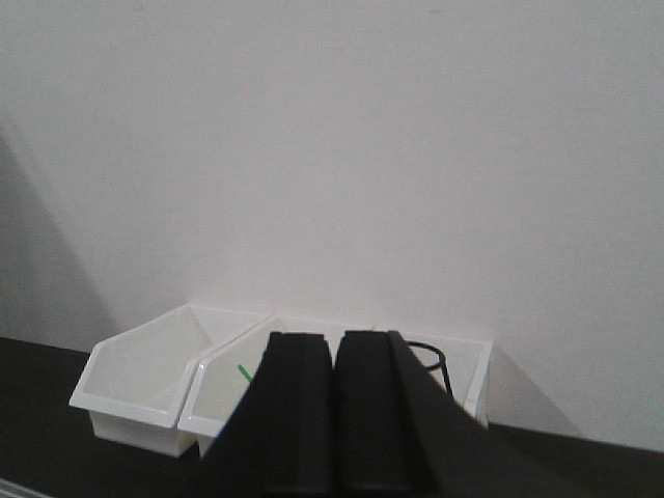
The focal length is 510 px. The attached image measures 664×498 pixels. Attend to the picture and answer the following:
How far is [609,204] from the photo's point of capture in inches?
23.26

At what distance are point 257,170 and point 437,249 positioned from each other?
0.924 ft

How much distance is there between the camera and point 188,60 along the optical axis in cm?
76.6

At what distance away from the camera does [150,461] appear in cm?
60.5

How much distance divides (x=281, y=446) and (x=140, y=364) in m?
0.710

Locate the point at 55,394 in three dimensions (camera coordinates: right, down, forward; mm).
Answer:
(-409, 242, 777)

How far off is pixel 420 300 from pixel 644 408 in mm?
286

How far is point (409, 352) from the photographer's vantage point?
10.7 centimetres

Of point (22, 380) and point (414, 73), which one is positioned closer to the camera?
point (414, 73)

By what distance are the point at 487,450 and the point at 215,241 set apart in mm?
752

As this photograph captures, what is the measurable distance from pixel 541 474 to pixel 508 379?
0.648 m

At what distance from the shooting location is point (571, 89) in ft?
1.927

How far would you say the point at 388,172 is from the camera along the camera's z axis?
68.0cm

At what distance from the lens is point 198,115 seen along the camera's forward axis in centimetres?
77.3

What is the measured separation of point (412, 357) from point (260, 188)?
0.666 m

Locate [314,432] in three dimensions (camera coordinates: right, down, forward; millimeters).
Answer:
(-2, 31, 79)

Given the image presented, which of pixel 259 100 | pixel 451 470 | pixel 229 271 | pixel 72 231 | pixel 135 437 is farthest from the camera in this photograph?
pixel 72 231

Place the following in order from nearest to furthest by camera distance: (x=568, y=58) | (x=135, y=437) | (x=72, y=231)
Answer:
(x=568, y=58) < (x=135, y=437) < (x=72, y=231)

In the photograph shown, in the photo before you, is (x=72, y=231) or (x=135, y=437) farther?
(x=72, y=231)

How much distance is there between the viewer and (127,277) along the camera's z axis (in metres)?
0.875

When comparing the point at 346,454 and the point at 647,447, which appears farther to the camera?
the point at 647,447

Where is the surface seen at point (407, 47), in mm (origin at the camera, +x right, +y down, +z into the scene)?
(97, -234, 647)

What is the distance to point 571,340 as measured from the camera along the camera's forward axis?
2.059 ft
